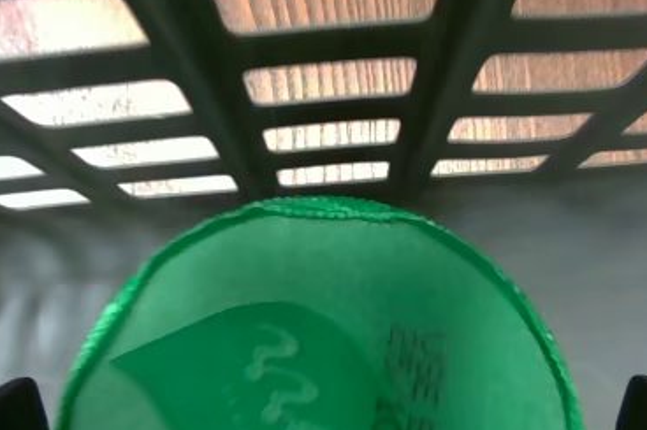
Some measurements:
Query: Please report the distance between the fingertips and the green lid at (320, 379).
A: 0.200 meters
B: 0.106 meters
C: 0.057 meters
D: 0.030 meters
Result: D
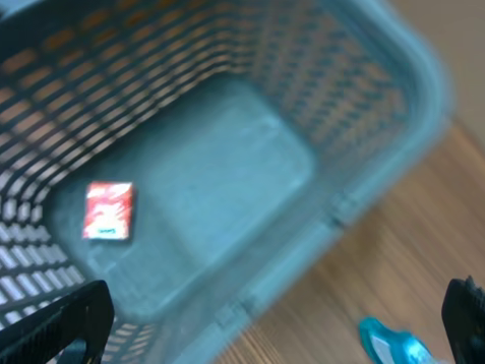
Query: Please report the distance between the fingertips and the blue bottle at (392, 348).
A: 0.568 meters
B: 0.240 meters
C: 0.369 meters
D: 0.156 meters
Result: C
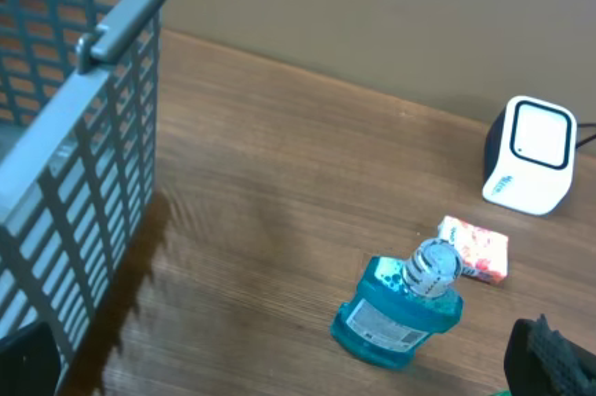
Query: Please report the distance between the fingertips and the small red packet at (481, 244).
A: 0.097 meters
B: 0.446 meters
C: 0.208 meters
D: 0.045 meters
Result: B
